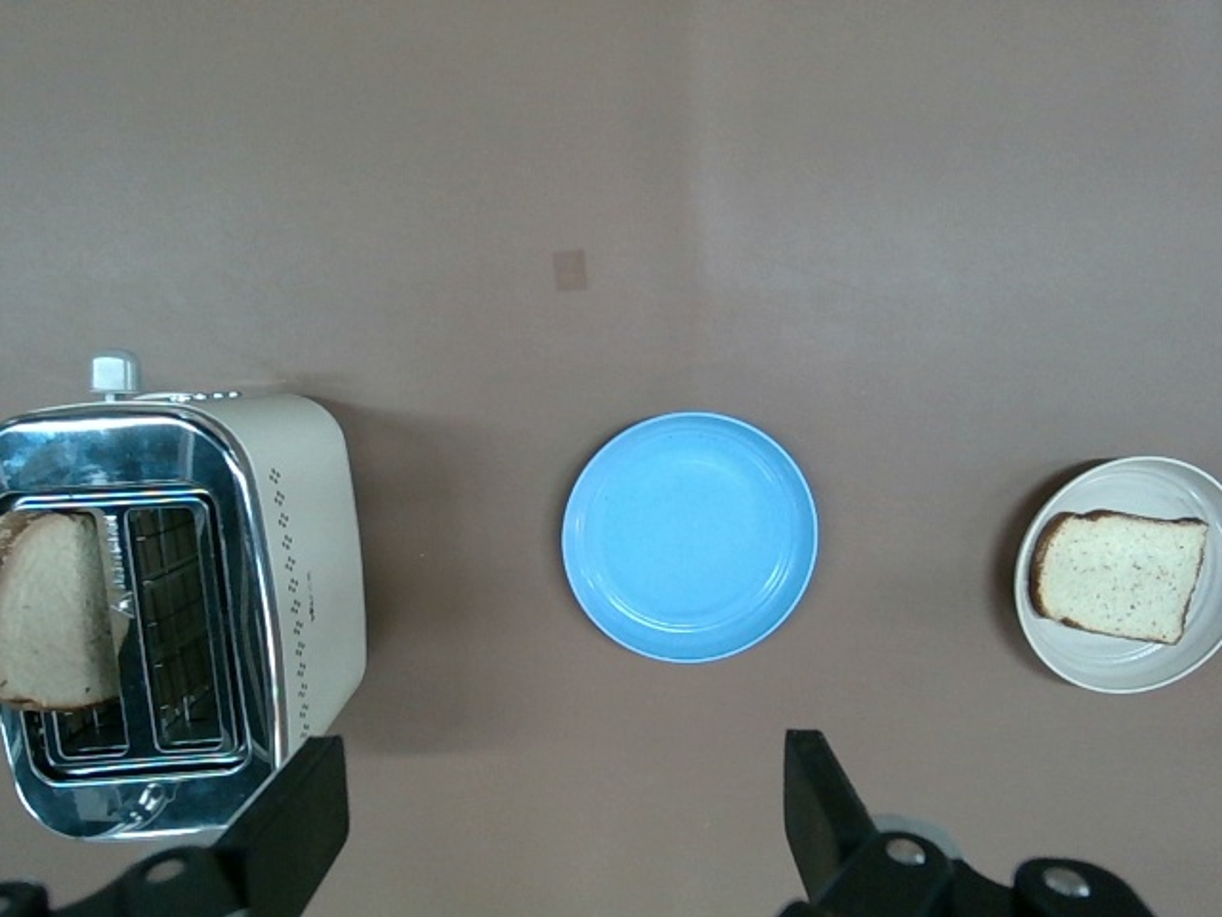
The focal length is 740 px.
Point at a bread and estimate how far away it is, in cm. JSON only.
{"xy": [1114, 574], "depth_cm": 59.8}
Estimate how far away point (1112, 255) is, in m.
0.579
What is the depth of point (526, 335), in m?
0.568
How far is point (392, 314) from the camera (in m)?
0.561
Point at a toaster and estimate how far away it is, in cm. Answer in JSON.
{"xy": [218, 501], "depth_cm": 39.5}
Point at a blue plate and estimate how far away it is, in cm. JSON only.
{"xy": [690, 543], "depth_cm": 58.9}
